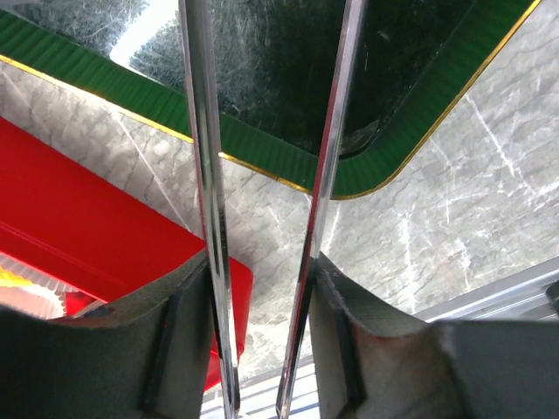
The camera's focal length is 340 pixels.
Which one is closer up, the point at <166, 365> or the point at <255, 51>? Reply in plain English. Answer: Comparing how far the point at <166, 365> and the point at <255, 51> are from the camera, the nearer is the point at <166, 365>.
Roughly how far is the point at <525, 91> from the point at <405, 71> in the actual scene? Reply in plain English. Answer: Measured point to point, the point at <525, 91> and the point at <405, 71> are 5.8 centimetres apart.
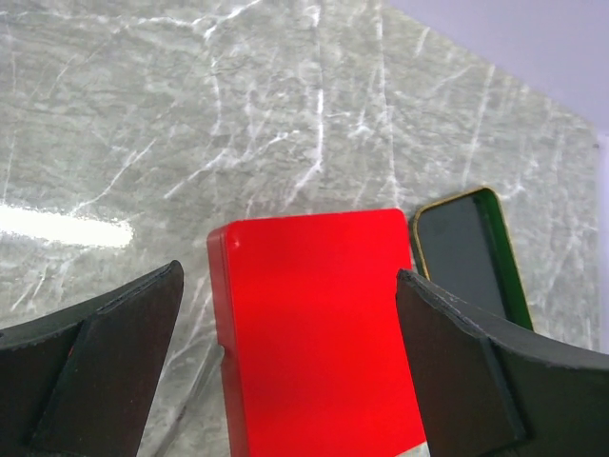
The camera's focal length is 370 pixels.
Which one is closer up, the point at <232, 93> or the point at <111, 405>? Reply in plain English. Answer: Comparing how far the point at <232, 93> and the point at <111, 405> are from the camera, the nearer is the point at <111, 405>.
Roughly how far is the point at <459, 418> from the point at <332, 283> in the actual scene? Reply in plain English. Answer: Measured point to point, the point at <459, 418> and the point at <332, 283> are 26.0 centimetres apart.
